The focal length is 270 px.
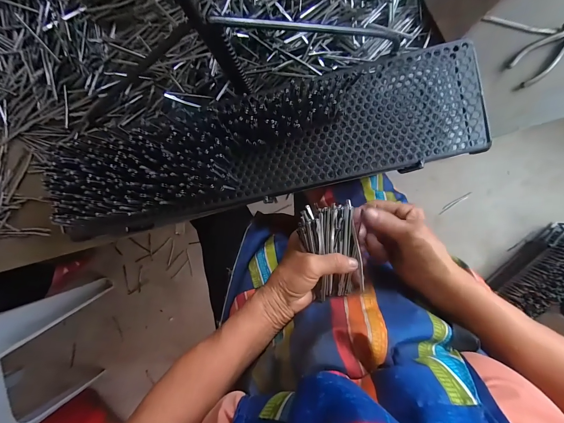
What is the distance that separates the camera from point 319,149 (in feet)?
1.231

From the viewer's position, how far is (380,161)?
0.370m

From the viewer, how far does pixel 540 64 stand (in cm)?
41.1

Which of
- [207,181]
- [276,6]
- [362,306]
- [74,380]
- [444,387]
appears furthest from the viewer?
[74,380]

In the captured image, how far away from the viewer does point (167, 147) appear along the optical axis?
1.148 ft

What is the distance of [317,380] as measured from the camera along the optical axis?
19.0cm

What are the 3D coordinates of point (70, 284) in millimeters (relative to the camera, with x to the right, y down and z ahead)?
(-741, 256, 953)

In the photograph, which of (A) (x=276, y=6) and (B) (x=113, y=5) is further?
(B) (x=113, y=5)

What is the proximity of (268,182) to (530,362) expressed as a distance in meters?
0.340

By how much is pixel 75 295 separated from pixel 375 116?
3.480 ft

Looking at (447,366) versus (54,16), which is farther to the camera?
(54,16)

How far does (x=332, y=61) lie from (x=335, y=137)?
0.134m

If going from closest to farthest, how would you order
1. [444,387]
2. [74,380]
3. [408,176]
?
[444,387] < [408,176] < [74,380]

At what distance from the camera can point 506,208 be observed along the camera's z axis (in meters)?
0.919

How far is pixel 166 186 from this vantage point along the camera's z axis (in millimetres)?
349

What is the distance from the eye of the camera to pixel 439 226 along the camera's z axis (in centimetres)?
93.9

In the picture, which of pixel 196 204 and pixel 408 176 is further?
pixel 408 176

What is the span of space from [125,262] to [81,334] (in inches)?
13.60

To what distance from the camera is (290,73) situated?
1.367 feet

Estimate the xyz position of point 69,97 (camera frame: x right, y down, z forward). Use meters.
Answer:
(-0.369, -0.197, 0.473)

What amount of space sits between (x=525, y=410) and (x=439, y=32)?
475mm

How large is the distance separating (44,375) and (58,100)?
1123 mm

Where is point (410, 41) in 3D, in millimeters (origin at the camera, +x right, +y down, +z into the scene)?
(199, -263, 421)
